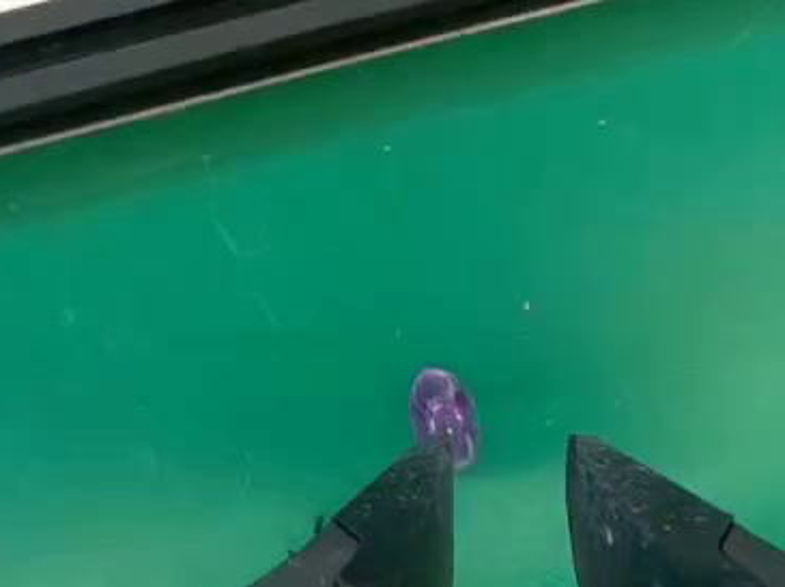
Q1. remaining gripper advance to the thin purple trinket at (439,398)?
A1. 0.053 metres.

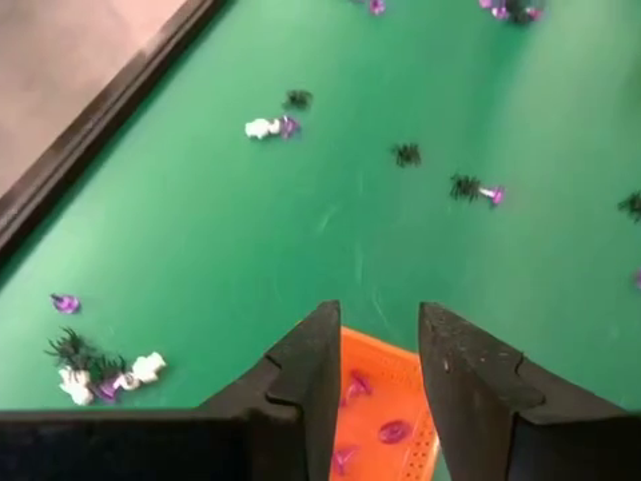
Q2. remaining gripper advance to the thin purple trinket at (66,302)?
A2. 0.251 metres.

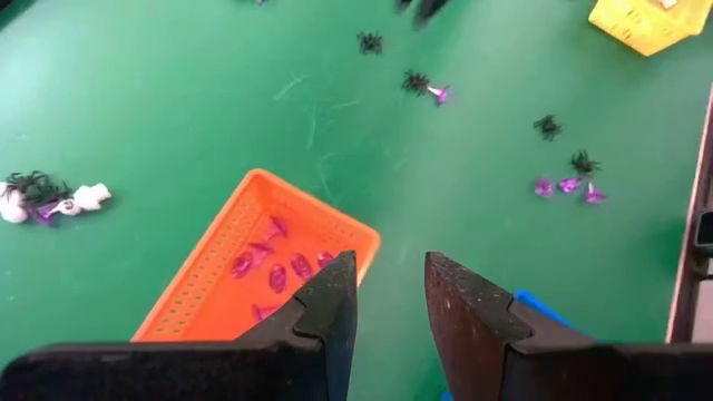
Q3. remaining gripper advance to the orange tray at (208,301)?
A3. 0.148 metres.

